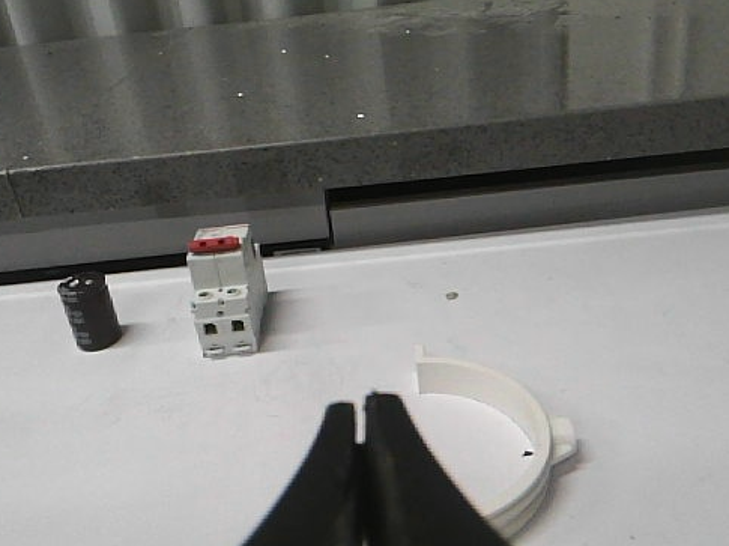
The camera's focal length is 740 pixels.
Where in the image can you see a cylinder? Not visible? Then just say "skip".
(89, 312)

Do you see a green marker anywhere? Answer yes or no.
No.

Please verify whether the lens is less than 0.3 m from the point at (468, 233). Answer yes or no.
No.

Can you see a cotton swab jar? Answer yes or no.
No.

